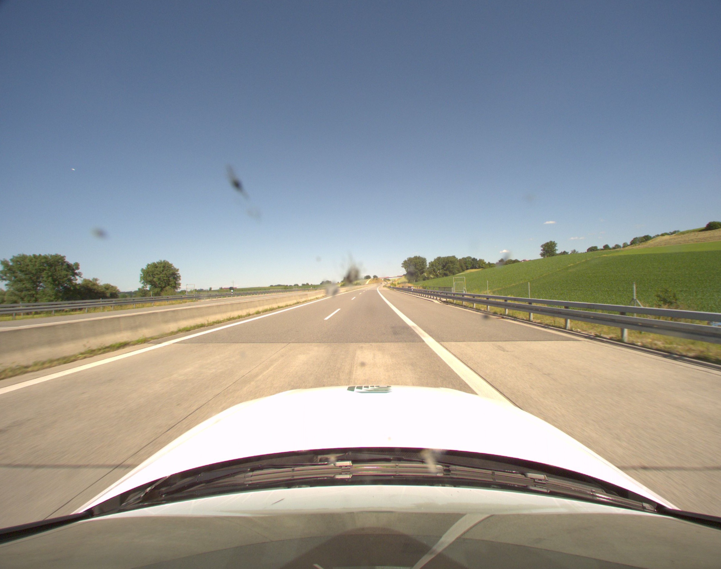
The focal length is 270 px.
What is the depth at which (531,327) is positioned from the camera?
933 centimetres

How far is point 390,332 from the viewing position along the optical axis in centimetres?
874

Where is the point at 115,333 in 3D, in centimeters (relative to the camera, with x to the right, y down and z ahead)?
(-670, 134, 723)

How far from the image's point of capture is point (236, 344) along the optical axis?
7209mm

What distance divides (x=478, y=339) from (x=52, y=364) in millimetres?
9608

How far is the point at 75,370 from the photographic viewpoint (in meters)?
5.07

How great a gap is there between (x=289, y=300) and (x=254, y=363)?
59.0ft

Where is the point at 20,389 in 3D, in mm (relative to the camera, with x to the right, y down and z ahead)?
(-5260, 1614, 4116)

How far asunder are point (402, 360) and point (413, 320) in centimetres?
650

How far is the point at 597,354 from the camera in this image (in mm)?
5737

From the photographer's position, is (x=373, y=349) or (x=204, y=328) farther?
(x=204, y=328)

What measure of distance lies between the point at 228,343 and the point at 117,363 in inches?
89.7

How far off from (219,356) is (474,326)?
8.03m

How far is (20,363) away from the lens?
513 centimetres

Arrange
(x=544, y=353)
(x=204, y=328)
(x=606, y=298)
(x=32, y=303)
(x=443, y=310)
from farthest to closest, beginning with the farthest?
(x=606, y=298), (x=32, y=303), (x=443, y=310), (x=204, y=328), (x=544, y=353)

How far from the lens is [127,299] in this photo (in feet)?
76.9

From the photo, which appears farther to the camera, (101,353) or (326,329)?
(326,329)

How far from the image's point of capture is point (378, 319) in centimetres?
1223

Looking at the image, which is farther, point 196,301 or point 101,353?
point 196,301

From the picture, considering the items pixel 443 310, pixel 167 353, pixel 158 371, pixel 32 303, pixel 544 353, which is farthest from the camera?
pixel 32 303

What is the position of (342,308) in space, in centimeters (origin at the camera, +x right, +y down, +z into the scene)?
(-162, 175, 1887)

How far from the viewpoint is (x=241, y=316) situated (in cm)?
1370

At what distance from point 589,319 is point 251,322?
1208 cm
